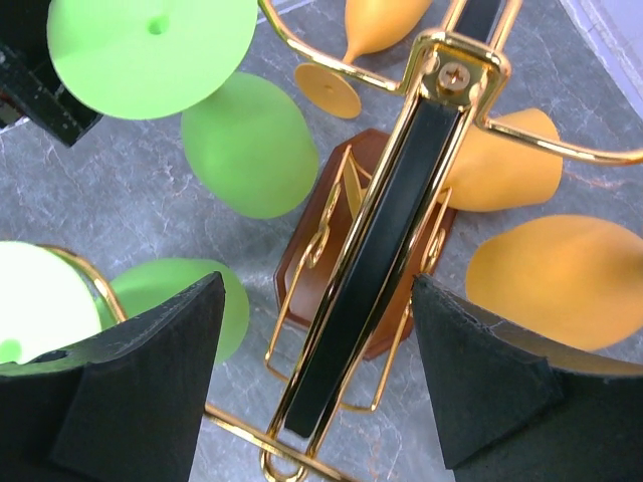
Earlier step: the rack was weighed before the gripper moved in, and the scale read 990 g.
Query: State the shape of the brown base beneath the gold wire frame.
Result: Elongated octagon
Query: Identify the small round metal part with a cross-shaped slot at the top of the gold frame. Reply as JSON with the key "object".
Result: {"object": "screw"}
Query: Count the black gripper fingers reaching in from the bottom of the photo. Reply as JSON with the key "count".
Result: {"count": 2}
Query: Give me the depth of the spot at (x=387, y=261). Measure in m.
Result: About 0.107 m
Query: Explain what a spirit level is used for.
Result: A spirit level is used to check whether a surface is perfectly horizontal or vertical.
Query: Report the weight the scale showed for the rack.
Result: 990 g
